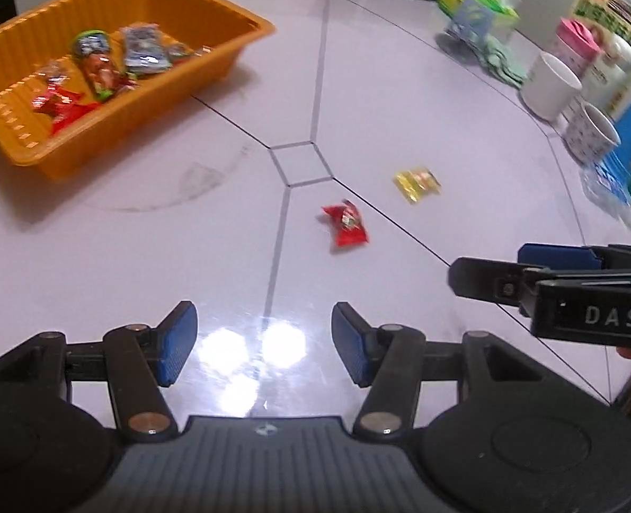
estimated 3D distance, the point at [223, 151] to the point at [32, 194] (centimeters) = 17.2
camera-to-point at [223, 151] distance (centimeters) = 33.1
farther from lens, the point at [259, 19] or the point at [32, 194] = point at [259, 19]
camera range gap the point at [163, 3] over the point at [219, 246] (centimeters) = 7.8
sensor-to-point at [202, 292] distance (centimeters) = 26.8
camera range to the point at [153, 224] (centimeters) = 28.0
